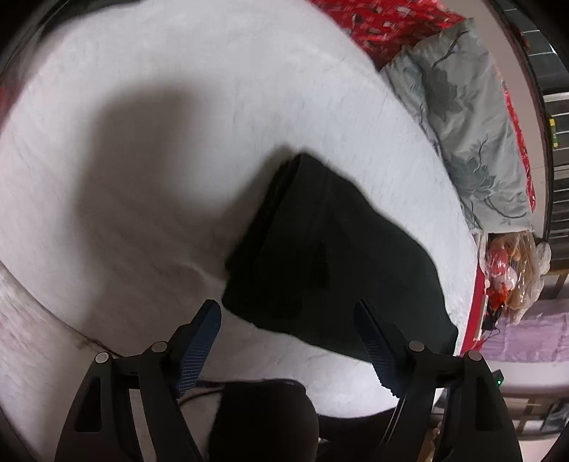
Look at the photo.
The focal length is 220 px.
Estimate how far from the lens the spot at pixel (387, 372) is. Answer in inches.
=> The depth is 3 inches.
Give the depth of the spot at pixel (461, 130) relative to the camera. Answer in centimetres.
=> That's 38 centimetres.
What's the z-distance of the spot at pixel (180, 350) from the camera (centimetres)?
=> Roughly 7 centimetres from the viewpoint.
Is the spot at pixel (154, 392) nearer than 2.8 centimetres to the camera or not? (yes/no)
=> no
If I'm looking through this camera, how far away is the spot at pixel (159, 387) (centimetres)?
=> 5 centimetres or so.
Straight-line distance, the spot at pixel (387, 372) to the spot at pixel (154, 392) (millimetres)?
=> About 85 millimetres apart.
